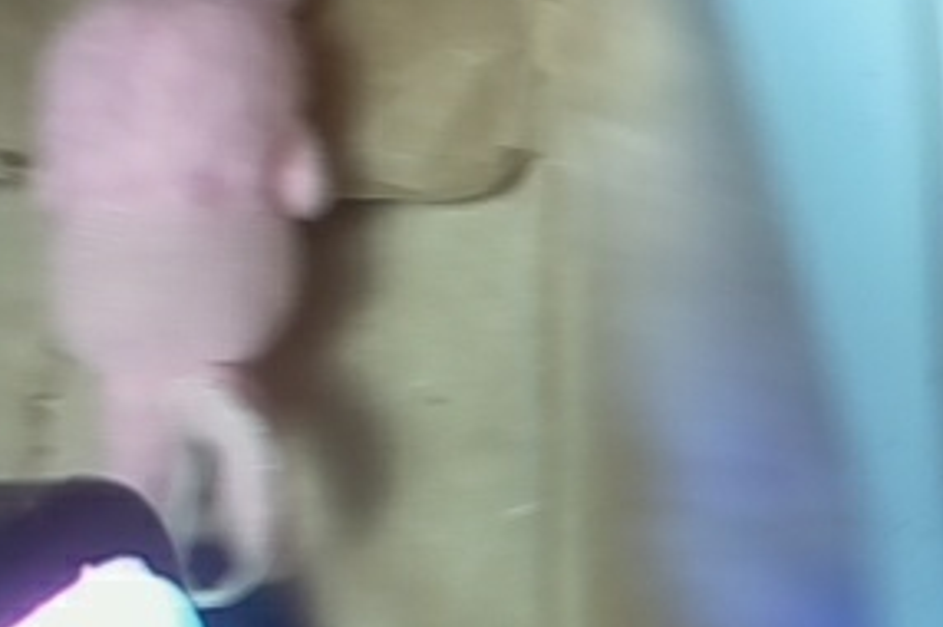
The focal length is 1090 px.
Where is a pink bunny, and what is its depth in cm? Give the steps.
Location: (176, 150)
Endpoints: (59, 294), (297, 258)
Size in pixels = √((297 − 59)² + (294 − 258)²) = 241 px
Physical size ≈ 3.5 cm
Depth = focal length × physical size ÷ size in pixels = 1090 × 3.5 ÷ 241 = 15.8 cm
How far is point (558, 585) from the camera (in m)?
0.18
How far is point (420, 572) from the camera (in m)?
0.18
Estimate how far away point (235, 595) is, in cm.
15.4
